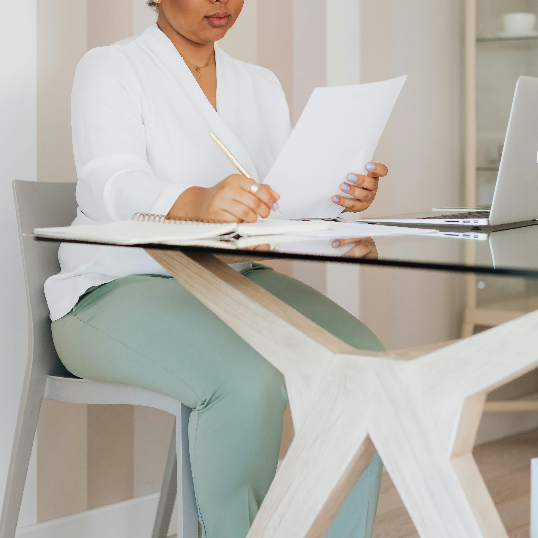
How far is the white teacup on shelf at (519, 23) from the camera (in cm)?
500.9
